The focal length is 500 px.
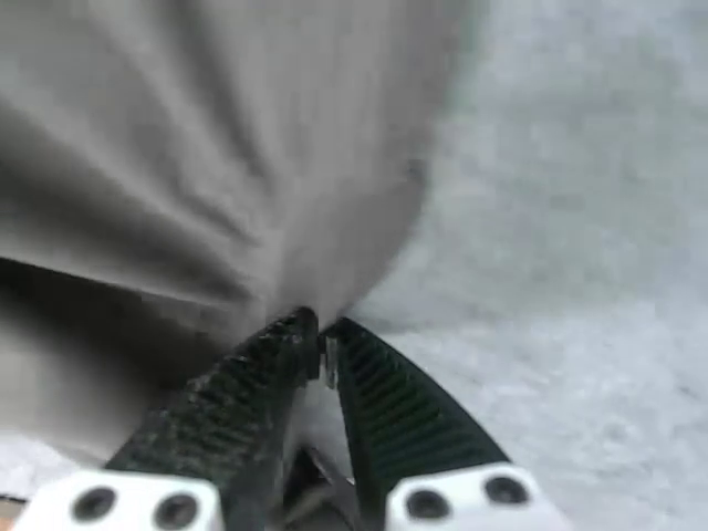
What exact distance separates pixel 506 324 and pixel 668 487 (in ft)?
0.369

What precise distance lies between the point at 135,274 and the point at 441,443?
9.6 cm

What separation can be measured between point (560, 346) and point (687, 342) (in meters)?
0.030

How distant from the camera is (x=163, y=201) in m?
0.134

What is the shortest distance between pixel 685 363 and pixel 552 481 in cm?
7.4

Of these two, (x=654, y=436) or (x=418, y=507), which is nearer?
(x=418, y=507)

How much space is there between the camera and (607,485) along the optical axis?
0.179m

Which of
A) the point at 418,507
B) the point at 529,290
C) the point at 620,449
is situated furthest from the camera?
the point at 620,449

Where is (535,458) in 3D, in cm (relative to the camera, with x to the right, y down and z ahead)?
(5.7, 6.4, 16.7)

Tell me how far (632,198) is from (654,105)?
0.059 ft

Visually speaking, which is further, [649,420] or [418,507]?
[649,420]

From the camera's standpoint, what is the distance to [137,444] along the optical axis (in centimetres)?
8.8

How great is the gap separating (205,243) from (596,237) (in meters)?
0.099

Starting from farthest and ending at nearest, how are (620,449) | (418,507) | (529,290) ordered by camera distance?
1. (620,449)
2. (529,290)
3. (418,507)

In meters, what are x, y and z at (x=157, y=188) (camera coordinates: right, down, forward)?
(-0.054, -0.020, 0.132)

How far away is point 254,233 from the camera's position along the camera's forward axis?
5.36 inches

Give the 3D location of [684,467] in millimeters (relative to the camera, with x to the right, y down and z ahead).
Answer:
(107, 67, 166)

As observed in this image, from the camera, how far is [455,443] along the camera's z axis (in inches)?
3.54

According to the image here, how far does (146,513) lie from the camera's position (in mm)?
70

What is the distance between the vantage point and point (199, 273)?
14.3cm

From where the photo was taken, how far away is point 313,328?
0.432 ft

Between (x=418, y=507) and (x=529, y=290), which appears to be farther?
(x=529, y=290)

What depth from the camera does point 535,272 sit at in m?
0.110
